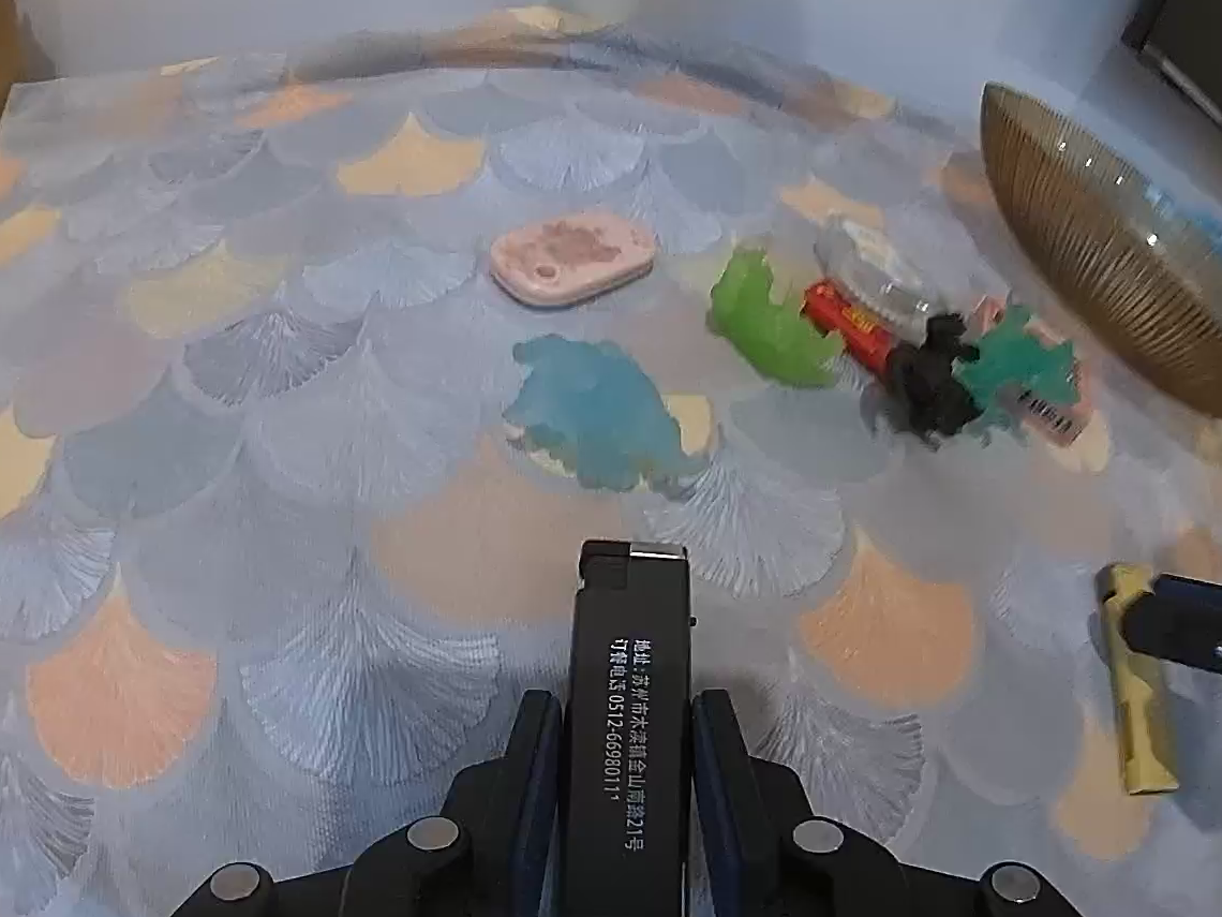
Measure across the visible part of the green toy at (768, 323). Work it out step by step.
Actual span ≈ 4.6 cm
Opposite edges: (722, 274), (826, 385)
Span in the image = √((826 - 722)² + (385 - 274)²) = 152 px
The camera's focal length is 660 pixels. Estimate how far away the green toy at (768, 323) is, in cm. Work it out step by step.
Distance from the camera = focal length × actual span / span in the image = 660 × 4.6 / 152 = 20.0 cm
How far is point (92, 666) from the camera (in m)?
0.109
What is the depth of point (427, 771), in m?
0.118
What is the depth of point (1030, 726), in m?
0.151
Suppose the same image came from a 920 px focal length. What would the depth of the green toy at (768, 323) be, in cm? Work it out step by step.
Distance from the camera = focal length × actual span / span in the image = 920 × 4.6 / 152 = 27.8 cm
